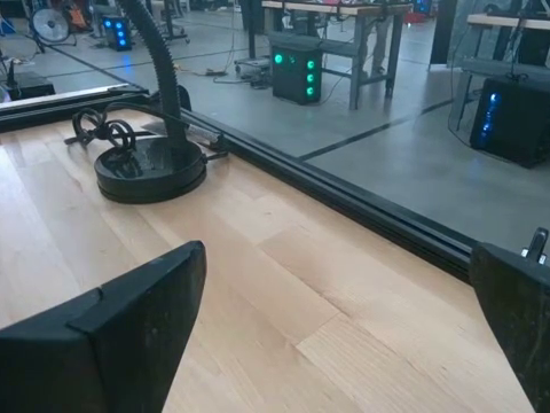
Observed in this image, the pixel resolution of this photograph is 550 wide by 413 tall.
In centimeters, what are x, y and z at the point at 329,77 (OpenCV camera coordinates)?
(61.8, -145.1, 415.3)

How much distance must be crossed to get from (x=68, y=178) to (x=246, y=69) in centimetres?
391.1

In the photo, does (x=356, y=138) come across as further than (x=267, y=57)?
No

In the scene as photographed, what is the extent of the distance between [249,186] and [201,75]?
428.8cm

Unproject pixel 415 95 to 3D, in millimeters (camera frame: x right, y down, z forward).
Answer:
(1379, -1084, 3553)

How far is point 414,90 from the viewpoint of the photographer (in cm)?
373.8

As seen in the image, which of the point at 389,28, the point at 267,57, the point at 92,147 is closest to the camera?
the point at 92,147

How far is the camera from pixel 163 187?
432 mm

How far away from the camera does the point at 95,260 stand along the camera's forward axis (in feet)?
1.135

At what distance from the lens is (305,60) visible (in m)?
3.243

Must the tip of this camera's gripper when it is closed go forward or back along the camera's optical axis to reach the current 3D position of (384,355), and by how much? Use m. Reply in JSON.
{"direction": "forward", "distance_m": 0.141}

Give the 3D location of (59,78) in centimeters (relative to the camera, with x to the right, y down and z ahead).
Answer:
(-220.4, -130.9, 393.6)

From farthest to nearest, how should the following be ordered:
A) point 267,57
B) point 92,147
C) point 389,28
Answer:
point 267,57 → point 389,28 → point 92,147

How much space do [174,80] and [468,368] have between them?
0.398 meters

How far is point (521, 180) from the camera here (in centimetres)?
209.0

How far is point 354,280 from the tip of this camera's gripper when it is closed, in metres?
0.216

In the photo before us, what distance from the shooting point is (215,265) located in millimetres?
336

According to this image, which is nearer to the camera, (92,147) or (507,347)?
(507,347)

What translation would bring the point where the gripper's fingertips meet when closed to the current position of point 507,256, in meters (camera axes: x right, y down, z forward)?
(0.040, -0.006, -0.020)

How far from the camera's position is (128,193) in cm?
42.7

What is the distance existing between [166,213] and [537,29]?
2.579 m

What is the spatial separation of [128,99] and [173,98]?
362mm

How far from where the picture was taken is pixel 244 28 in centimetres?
457.8

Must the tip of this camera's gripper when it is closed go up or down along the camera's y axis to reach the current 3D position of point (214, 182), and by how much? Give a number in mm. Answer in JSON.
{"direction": "up", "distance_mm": 48}

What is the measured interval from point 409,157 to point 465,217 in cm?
70.9

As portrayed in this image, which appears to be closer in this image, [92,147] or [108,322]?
[108,322]

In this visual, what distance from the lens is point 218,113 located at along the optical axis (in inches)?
127.68
